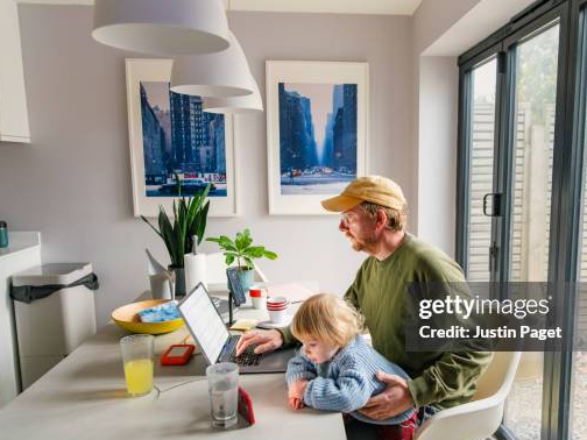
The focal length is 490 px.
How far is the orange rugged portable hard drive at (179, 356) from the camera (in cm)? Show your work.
Endpoints: (161, 355), (193, 354)
Physical size ≈ 10.1 cm
Size in the image = √((193 − 161)² + (355 − 354)²) = 32 px
Depth = focal length × physical size / size in the image = 490 × 10.1 / 32 = 154.7 cm
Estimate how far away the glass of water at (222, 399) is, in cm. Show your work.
Endpoints: (223, 362), (223, 428)
Physical size ≈ 15.7 cm
Size in the image = 428 − 362 = 66 px
Depth = focal length × physical size / size in the image = 490 × 15.7 / 66 = 116.6 cm
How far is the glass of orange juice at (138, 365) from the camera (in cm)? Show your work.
Endpoints: (136, 334), (138, 396)
Physical size ≈ 16.7 cm
Size in the image = √((138 − 136)² + (396 − 334)²) = 62 px
Depth = focal length × physical size / size in the image = 490 × 16.7 / 62 = 132.0 cm
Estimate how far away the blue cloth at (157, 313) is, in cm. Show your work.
Endpoints: (139, 318), (178, 309)
Physical size ≈ 15.5 cm
Size in the image = √((178 − 139)² + (318 − 309)²) = 40 px
Depth = focal length × physical size / size in the image = 490 × 15.5 / 40 = 189.9 cm
